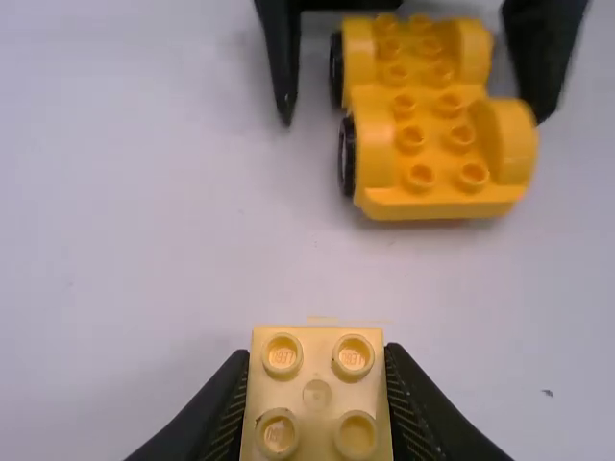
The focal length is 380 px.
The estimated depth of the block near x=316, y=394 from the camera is 82mm.
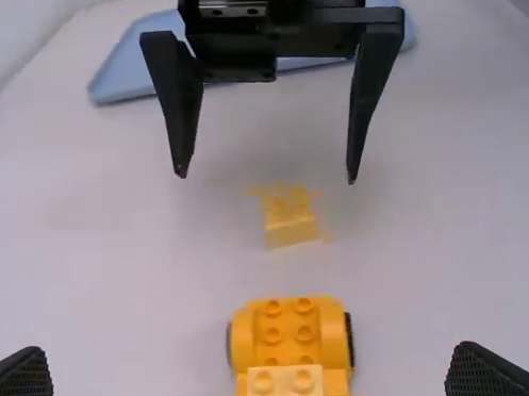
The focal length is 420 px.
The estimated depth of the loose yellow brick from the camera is 265mm.
